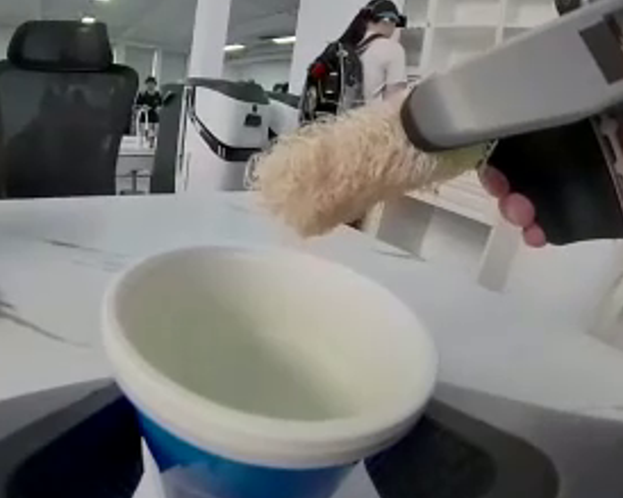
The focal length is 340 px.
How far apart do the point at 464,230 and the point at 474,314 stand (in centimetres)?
203.1

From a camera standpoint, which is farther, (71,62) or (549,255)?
(549,255)

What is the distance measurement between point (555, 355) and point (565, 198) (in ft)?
0.659

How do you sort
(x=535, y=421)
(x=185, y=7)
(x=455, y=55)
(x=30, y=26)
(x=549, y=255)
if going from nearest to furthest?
1. (x=535, y=421)
2. (x=30, y=26)
3. (x=549, y=255)
4. (x=455, y=55)
5. (x=185, y=7)

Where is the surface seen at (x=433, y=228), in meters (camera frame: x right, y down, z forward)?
(0.830, -0.130, 2.324)

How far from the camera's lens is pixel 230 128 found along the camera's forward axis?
188.1 cm

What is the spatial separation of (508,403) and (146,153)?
2739 millimetres

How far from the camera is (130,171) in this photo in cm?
253.4

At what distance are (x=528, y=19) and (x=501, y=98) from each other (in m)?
2.158

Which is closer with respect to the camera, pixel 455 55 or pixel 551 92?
pixel 551 92

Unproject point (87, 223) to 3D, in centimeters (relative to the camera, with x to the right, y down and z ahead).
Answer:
(-24.5, -2.4, 32.6)

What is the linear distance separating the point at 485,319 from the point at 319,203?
25.8 cm

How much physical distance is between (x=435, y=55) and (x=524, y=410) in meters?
2.159

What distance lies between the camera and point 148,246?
1.021 feet

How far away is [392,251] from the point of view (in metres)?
0.439

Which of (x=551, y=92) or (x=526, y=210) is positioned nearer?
(x=551, y=92)

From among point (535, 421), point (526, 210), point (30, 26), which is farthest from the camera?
point (30, 26)

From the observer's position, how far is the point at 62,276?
0.224 meters

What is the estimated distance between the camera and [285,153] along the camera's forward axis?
0.391ft

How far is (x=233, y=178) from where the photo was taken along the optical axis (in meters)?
2.021

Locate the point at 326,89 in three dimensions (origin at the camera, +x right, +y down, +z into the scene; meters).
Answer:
(0.087, -0.756, 1.539)

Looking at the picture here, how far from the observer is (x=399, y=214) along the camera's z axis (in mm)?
2057

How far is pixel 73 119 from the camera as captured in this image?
33.90 inches
